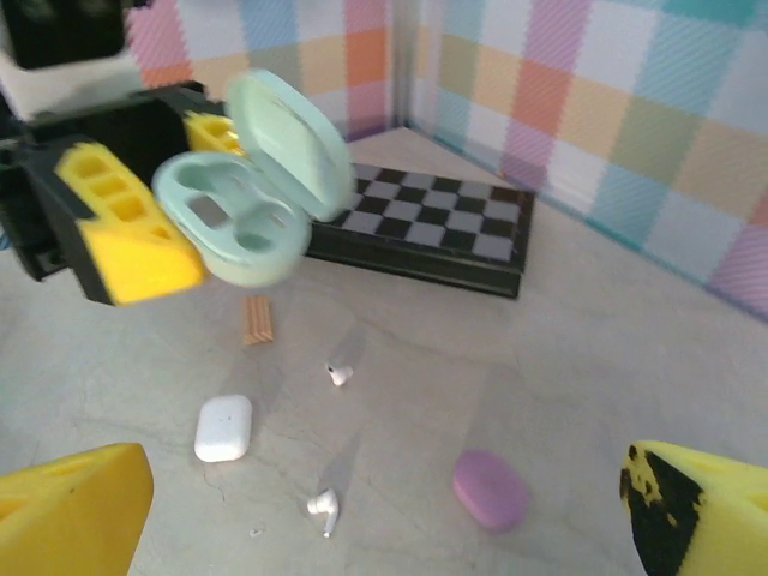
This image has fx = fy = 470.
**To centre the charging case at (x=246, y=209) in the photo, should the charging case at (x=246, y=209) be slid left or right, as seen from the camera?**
Right.

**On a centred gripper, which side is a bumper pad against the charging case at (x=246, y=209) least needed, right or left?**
Right.

